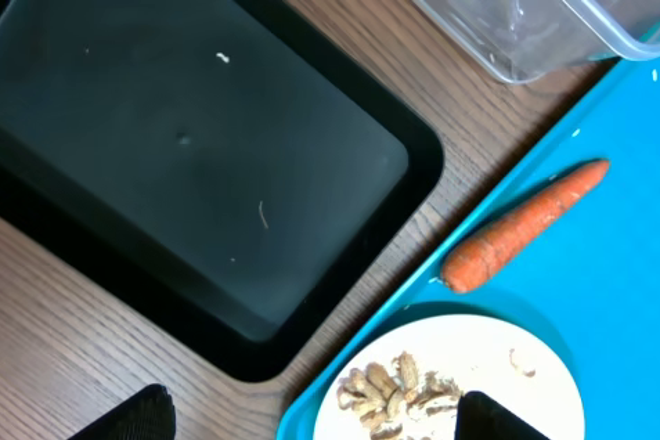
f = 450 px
* **fingertips → the carrot:** 8.4 in
* **the black tray seen at (x=285, y=132) vertical misalignment, end effector frame:** up by 0.6 in
* **the teal tray seen at (x=630, y=288) from gripper fingertips:** 12.2 in
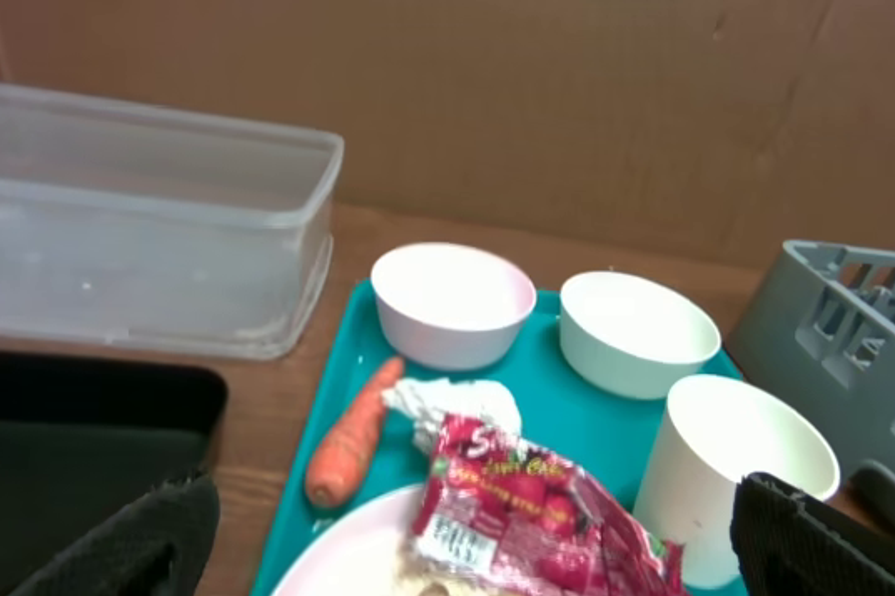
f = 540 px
* **fingertips → the carrot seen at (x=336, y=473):** 7.1 in
* **the black tray seen at (x=69, y=431) from gripper fingertips:** 11.3 in
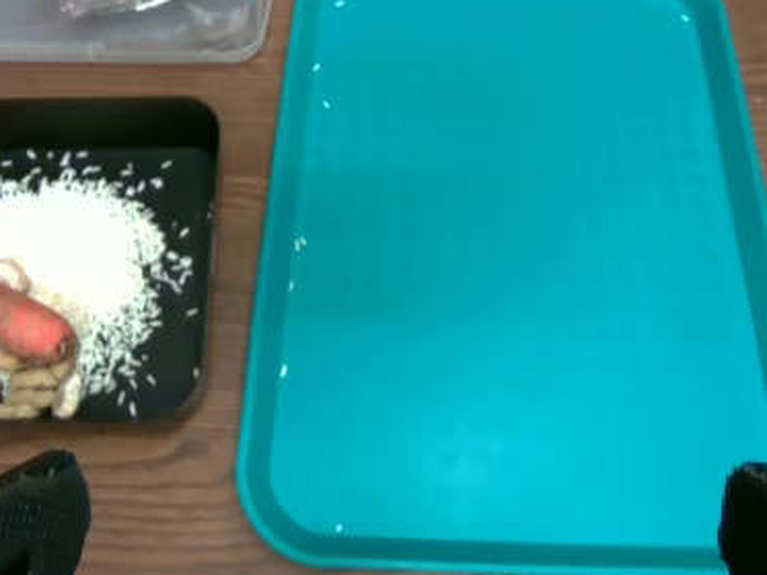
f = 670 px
* **fingertips → the teal tray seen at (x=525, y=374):** 11.3 in
* **the carrot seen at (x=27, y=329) from gripper fingertips:** 11.4 in
